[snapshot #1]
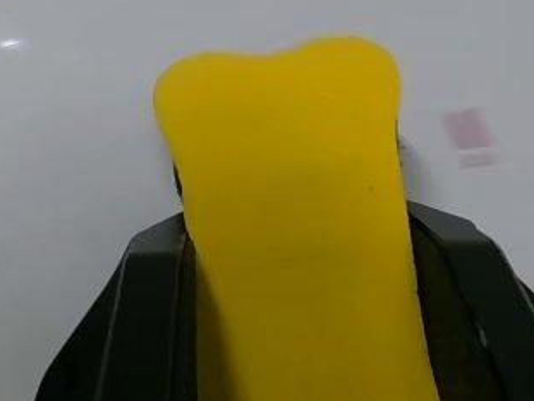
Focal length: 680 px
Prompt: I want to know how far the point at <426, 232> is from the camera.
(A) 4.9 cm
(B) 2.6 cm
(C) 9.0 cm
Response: C

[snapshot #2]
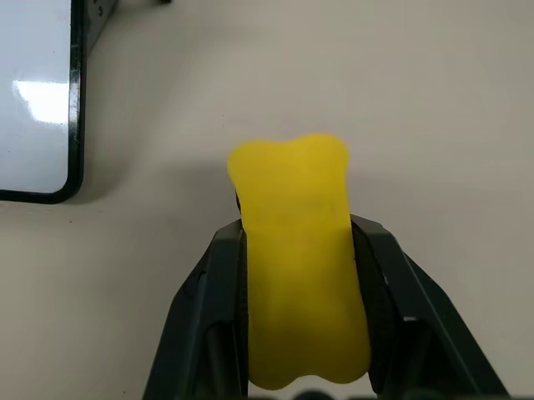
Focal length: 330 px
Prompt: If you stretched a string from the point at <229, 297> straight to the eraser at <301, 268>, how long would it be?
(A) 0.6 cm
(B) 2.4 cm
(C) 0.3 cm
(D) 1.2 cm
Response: B

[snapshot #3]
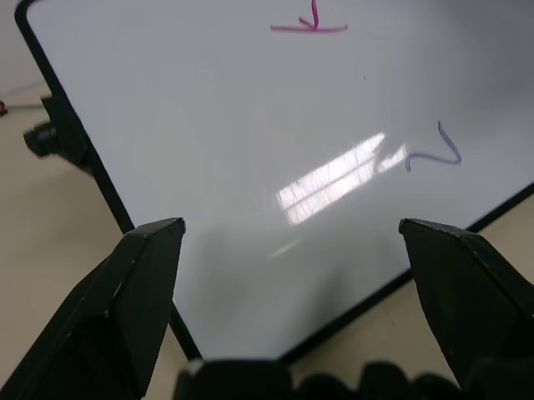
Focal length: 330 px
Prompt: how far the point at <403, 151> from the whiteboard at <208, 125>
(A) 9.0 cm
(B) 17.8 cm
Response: A

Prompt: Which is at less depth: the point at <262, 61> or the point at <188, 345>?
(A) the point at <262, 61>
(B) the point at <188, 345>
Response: B

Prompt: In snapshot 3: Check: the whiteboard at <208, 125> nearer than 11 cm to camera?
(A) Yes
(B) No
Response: B

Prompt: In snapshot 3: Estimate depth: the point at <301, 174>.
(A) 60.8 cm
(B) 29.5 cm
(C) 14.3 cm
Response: C

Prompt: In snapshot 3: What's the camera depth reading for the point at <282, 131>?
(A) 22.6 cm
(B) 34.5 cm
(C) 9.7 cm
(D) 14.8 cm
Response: D

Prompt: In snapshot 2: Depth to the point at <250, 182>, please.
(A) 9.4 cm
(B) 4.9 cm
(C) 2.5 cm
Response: A

